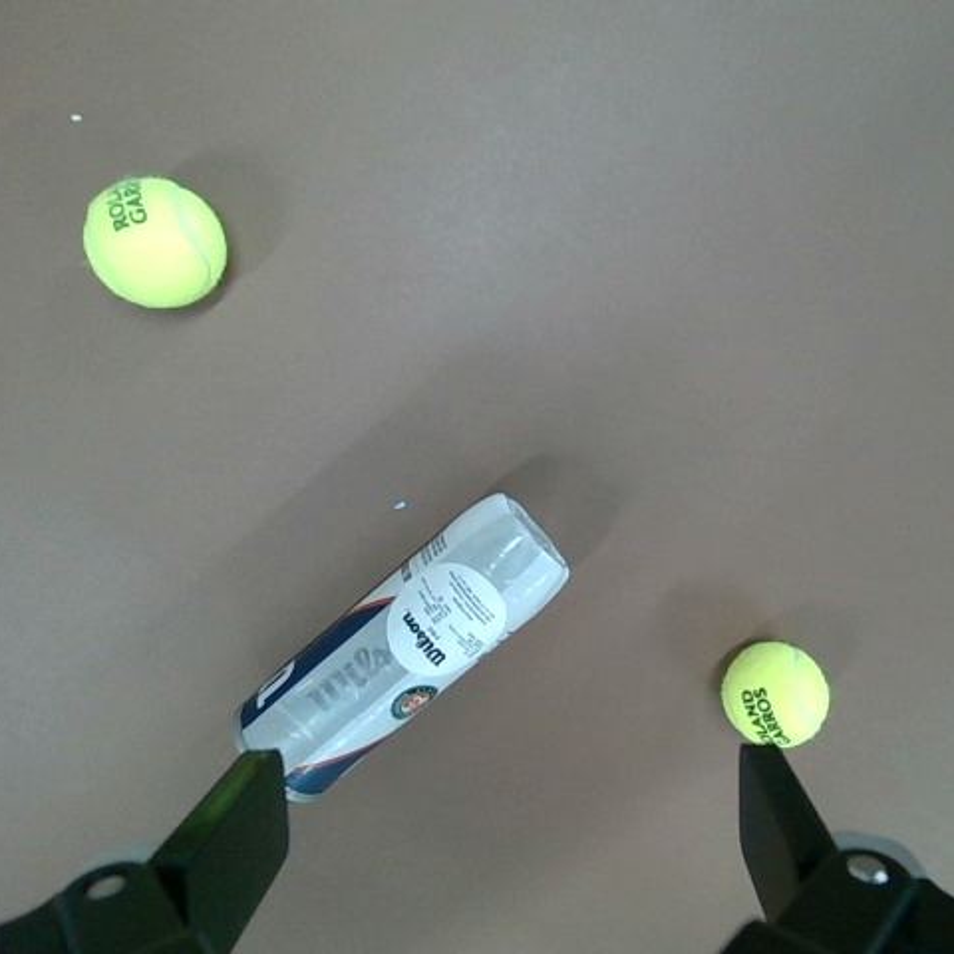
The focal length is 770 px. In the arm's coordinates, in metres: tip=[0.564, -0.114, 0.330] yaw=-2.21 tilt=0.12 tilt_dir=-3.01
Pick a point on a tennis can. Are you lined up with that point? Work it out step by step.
Tennis can: pixel (404, 646)
Spot straight below the gripper: (500, 470)
Offset right in the picture ≈ -0.057 m
Offset up in the picture ≈ -0.086 m
Picture right, in the arm's axes = (cos(yaw), sin(yaw)) = (cos(-2.21), sin(-2.21)) = (-0.597, -0.803)
Picture up, in the arm's axes = (-sin(yaw), cos(yaw)) = (0.803, -0.597)
Move = offset right * picture right + offset up * picture up = -0.057 * (-0.597, -0.803) + (-0.086) * (0.803, -0.597) = (-0.035, 0.097) m
Goal = tip + move = (0.564, -0.114) + (-0.035, 0.097) = (0.529, -0.017) m
Length of the move = sqrt((-0.035)^2 + 0.097^2) = 0.103 m
Lined up (within 0.02 m)? 0.103 >= 0.02, so no
